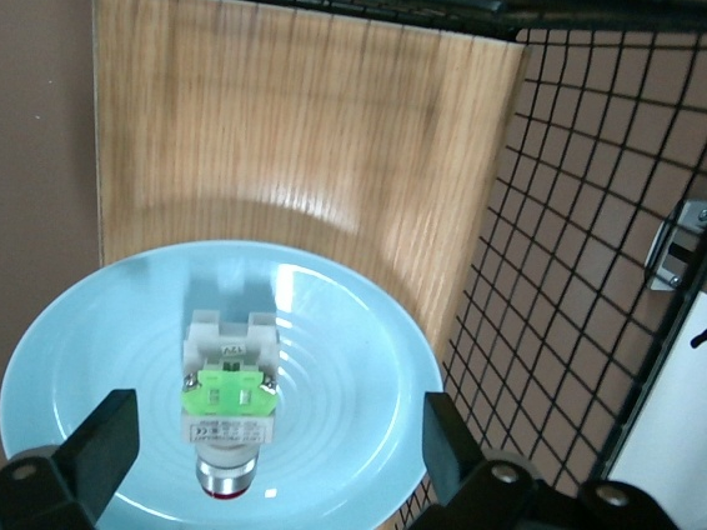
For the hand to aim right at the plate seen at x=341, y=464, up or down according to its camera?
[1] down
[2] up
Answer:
[1]
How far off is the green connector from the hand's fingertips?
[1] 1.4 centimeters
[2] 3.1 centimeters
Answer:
[2]
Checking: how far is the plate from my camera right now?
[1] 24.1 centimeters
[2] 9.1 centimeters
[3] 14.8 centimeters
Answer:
[1]
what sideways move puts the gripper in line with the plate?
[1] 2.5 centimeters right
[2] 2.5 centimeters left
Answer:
[1]
